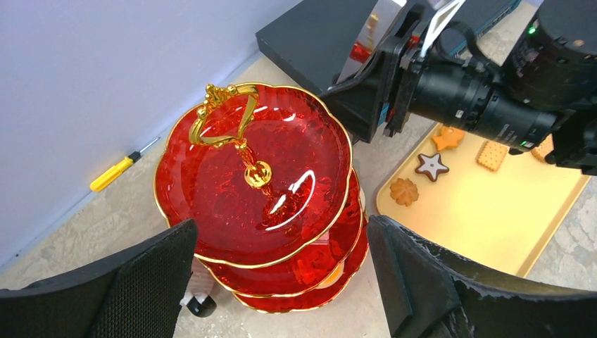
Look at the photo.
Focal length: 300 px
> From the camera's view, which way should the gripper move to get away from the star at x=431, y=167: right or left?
Left.
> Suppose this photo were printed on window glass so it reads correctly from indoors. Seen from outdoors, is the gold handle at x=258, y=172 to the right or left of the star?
Right.
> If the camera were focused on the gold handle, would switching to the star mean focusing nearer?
No.
